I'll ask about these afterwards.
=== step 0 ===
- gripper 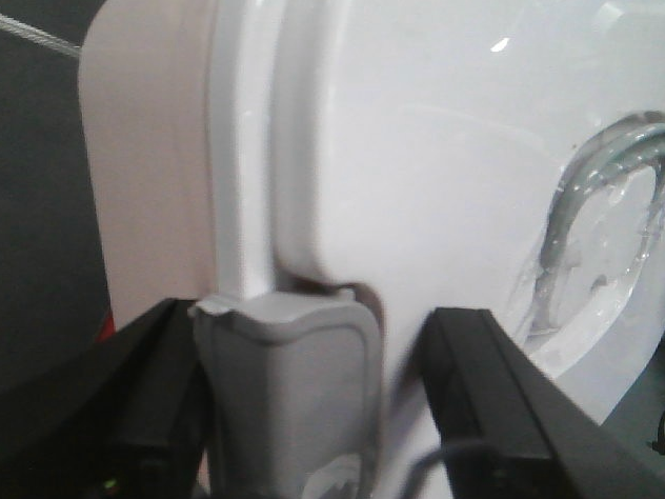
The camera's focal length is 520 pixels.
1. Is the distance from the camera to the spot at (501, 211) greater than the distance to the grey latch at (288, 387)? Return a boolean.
true
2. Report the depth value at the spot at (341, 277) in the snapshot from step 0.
3.6 inches
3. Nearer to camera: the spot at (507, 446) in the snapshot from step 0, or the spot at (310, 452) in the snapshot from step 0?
the spot at (507, 446) in the snapshot from step 0
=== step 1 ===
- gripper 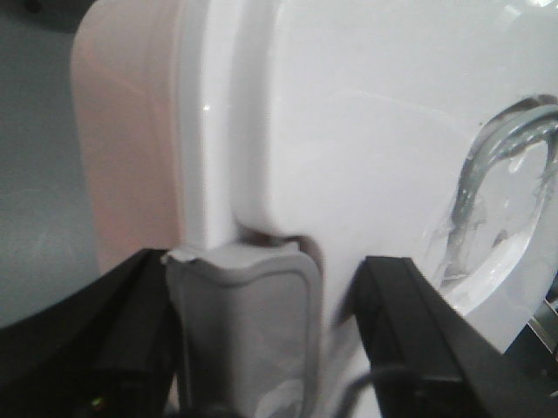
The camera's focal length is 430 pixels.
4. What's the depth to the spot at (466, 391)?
2.6 inches
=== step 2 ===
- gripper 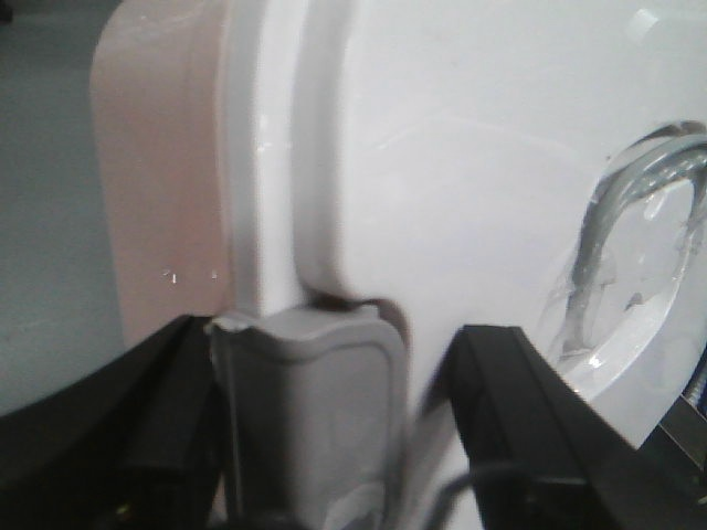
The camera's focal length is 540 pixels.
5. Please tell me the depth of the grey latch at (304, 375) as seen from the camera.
3.4 inches
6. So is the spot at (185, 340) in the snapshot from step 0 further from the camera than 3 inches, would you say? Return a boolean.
true
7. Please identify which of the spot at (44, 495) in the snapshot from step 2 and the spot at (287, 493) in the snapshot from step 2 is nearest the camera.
the spot at (44, 495) in the snapshot from step 2
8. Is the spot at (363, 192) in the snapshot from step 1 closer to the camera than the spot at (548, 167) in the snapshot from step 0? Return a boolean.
true
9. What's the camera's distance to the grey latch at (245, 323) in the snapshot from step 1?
3.6 inches
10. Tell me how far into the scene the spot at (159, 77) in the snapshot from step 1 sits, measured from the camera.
3.5 inches
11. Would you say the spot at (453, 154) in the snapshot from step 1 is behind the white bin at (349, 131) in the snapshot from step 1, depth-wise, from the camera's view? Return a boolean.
true
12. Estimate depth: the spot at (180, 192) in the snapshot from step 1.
3.7 inches
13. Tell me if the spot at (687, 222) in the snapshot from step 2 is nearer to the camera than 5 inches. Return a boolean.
false
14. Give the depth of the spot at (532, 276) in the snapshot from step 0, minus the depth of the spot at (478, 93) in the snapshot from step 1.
0.9 inches
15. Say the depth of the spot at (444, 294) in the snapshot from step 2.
4.4 inches
